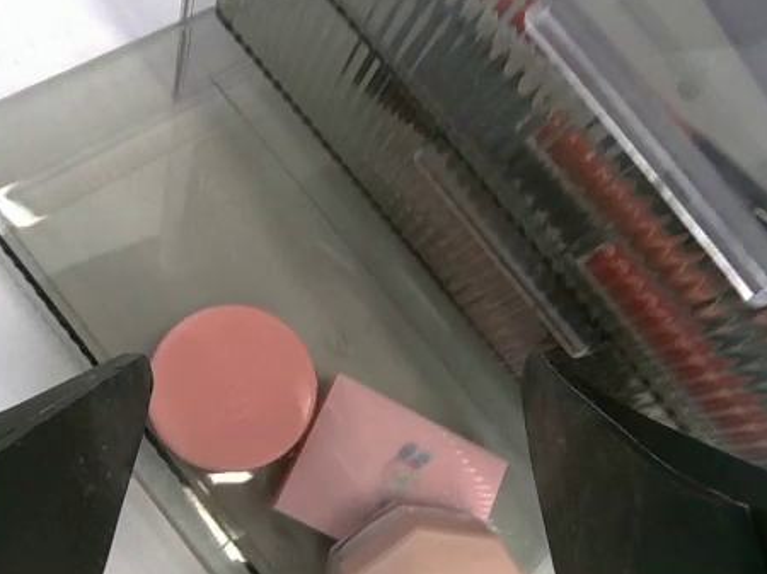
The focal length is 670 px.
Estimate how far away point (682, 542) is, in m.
0.07
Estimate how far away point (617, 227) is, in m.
0.15
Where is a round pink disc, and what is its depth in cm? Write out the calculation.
Position in the image: (234, 373)
Opposite edges: (233, 305), (233, 470)
Size in the image = 470 − 305 = 165 px
Physical size ≈ 5.3 cm
Depth = focal length × physical size ÷ size in the image = 670 × 5.3 ÷ 165 = 21.5 cm
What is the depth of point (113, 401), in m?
0.13
